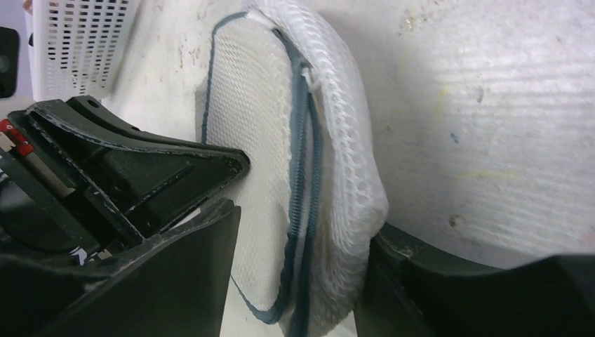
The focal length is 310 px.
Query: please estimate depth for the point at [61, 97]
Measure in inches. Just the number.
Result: 18.2
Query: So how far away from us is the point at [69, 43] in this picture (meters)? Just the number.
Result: 0.372
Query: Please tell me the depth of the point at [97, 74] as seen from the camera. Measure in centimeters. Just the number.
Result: 45.9
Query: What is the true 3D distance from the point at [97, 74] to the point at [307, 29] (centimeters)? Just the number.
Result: 47.1
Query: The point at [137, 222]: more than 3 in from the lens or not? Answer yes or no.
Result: Yes.
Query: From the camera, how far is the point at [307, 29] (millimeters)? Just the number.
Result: 113
